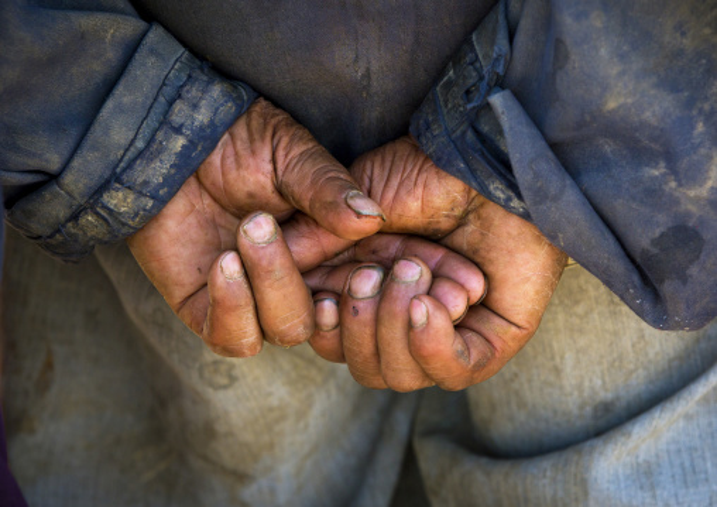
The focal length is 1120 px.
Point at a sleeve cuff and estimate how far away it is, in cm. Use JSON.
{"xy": [134, 150], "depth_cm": 54.6}
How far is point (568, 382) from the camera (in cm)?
66.2
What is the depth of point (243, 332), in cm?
54.6
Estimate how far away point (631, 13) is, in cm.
48.9
